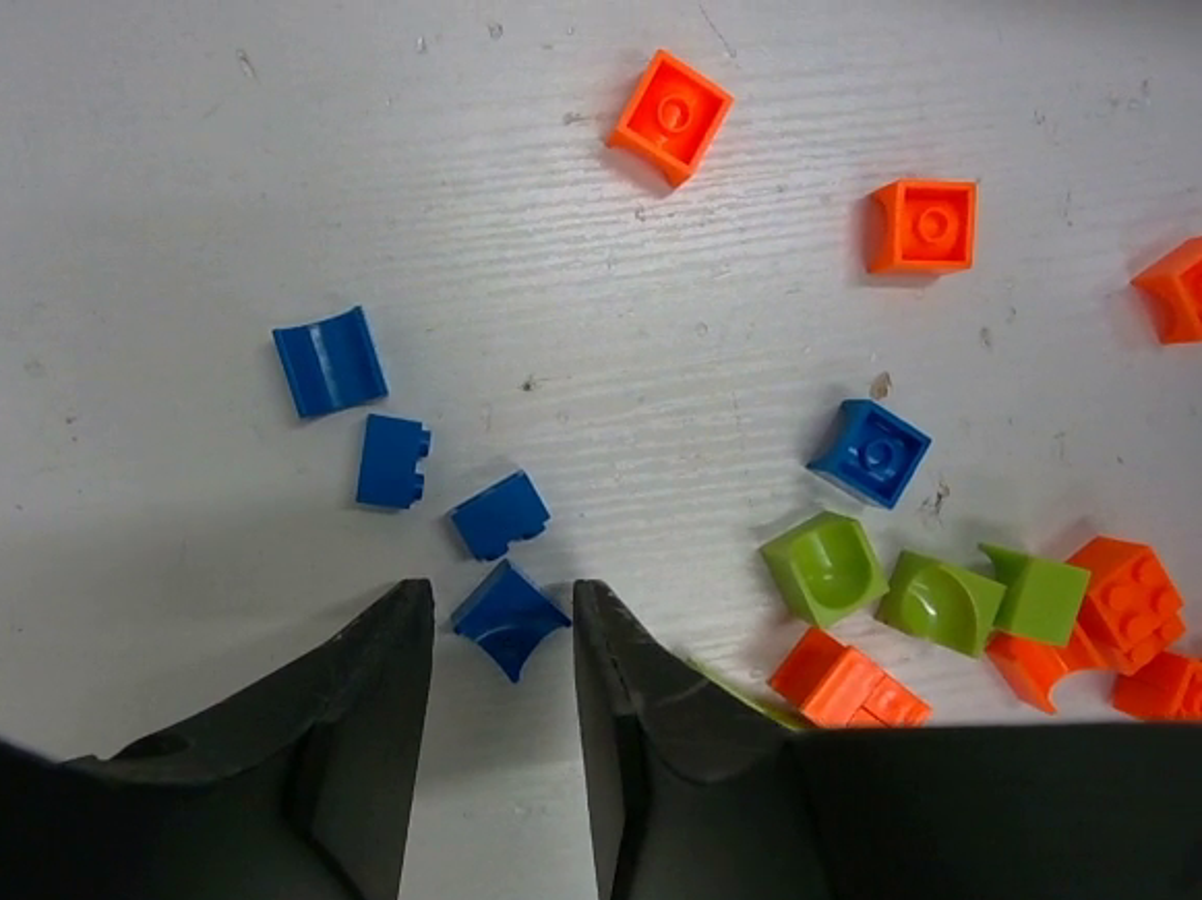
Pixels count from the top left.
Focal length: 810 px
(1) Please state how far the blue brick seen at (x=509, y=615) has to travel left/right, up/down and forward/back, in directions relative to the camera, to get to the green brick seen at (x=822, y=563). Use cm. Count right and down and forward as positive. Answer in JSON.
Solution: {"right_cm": 5.9, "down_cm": -0.9, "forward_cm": 0.2}
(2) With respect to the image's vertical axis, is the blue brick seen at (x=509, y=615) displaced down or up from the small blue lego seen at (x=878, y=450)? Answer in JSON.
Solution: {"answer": "down"}
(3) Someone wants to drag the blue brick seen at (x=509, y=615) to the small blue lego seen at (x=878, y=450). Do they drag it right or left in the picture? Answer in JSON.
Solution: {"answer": "right"}
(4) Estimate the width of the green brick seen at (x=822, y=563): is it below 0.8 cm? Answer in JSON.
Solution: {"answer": false}
